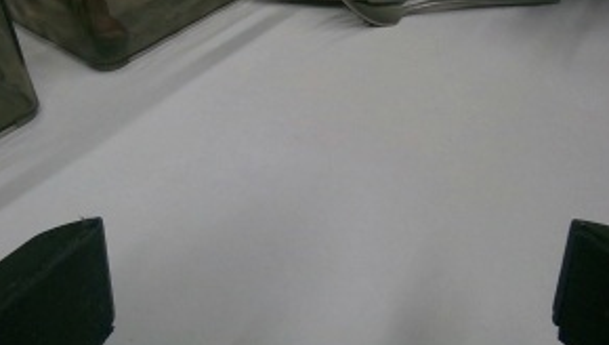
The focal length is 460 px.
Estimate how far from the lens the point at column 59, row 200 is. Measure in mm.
160 millimetres
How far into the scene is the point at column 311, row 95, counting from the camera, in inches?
8.7 inches
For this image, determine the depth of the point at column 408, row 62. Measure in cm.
25.2 centimetres
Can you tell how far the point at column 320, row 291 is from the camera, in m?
0.148 metres
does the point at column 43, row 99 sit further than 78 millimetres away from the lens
yes
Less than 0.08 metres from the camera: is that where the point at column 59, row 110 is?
no
